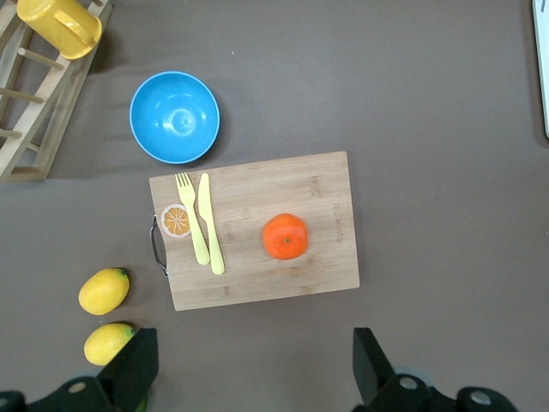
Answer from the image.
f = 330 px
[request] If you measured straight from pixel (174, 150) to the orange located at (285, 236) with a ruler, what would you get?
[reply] The vector from pixel (174, 150) to the orange located at (285, 236) has a length of 221 mm.
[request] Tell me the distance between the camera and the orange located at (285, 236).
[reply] The camera depth at the orange located at (285, 236) is 503 mm.
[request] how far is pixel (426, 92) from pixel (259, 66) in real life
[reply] Pixel (259, 66) and pixel (426, 92) are 276 mm apart.
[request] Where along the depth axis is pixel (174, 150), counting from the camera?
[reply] Measured from the camera, pixel (174, 150) is 525 mm away.
